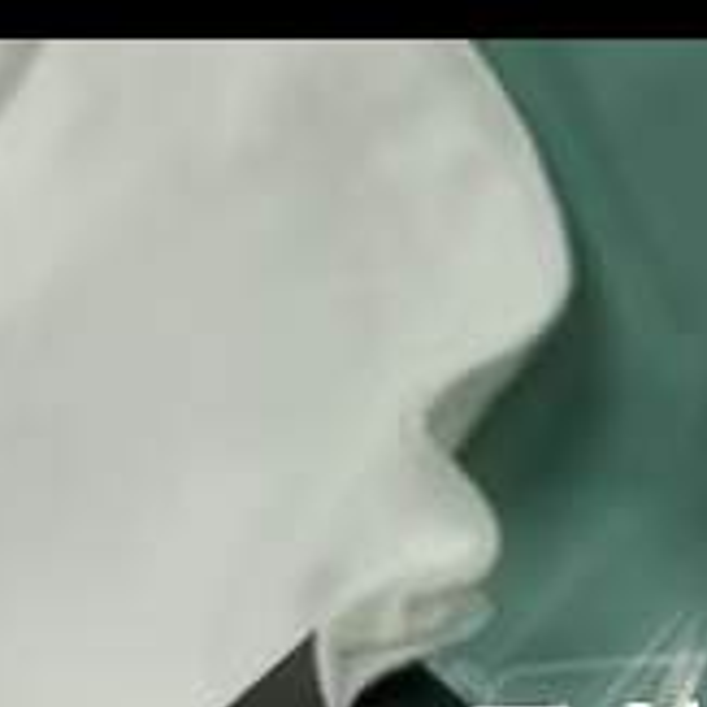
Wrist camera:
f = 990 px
Operator: Estimate, in the real 3D scene, the distance from pixel (631,153) to pixel (271,687).
(1) 16.1 centimeters
(2) 9.9 centimeters
(3) 42.9 centimeters
(4) 26.3 centimeters
Robot: (2) 9.9 centimeters
Operator: What's the z-distance of pixel (444,127) from the camera?
(1) 26.4 centimeters
(2) 17.0 centimeters
Robot: (2) 17.0 centimeters
Operator: Please tell me the depth of pixel (631,153) as seen from the camera.
(1) 28.1 centimeters
(2) 98.3 centimeters
(3) 15.0 centimeters
(4) 52.6 centimeters
Robot: (3) 15.0 centimeters
Operator: is pixel (544,353) further away than 40 centimeters from cam
(1) Yes
(2) No
Robot: (2) No
